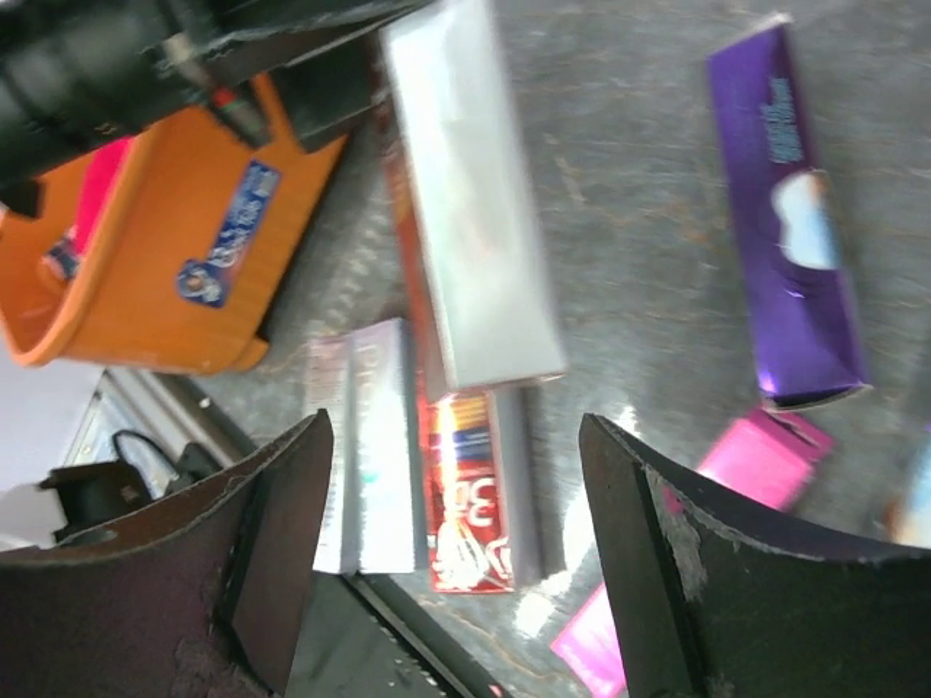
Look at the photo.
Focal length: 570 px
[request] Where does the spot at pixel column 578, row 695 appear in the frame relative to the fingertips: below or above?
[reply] below
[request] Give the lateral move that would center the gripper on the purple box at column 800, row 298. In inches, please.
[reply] 6.1 in to the right
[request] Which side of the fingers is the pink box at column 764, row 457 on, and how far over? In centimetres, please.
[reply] 14.5 cm to the right
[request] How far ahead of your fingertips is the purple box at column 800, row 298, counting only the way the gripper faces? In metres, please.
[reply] roughly 0.102 m
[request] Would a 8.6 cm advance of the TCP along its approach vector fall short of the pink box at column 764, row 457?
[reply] no
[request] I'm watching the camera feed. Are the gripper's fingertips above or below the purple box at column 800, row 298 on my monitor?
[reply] below
